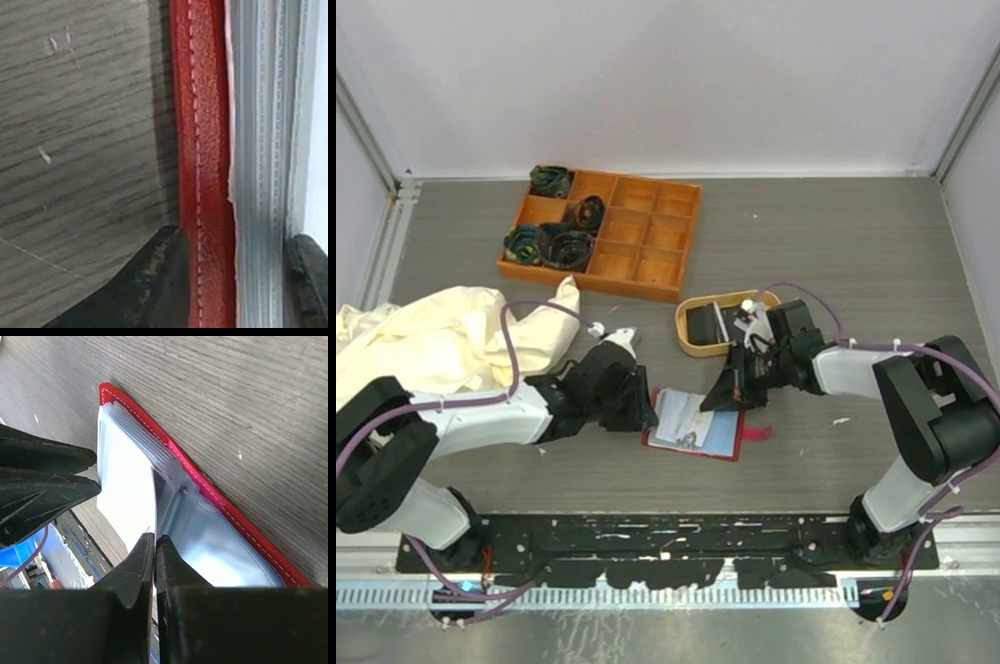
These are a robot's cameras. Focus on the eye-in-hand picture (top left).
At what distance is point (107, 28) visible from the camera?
138 millimetres

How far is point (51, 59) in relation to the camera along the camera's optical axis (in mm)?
136

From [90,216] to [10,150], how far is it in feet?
0.072

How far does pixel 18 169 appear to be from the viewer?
0.461 feet

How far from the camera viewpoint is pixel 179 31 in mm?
139

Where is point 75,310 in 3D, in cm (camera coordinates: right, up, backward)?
(-1.2, -2.1, -10.1)

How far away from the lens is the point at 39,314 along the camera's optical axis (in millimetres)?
152

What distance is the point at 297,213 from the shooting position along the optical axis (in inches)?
5.78

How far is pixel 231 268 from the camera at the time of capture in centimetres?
15.9

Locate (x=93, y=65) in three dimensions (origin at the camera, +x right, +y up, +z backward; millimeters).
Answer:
(-13, 19, -139)

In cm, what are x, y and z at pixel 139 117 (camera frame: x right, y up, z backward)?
(-0.5, 1.0, -14.6)

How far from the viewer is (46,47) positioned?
0.135 m

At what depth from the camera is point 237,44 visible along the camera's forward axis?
13.7 cm

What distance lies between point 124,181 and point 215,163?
0.019m
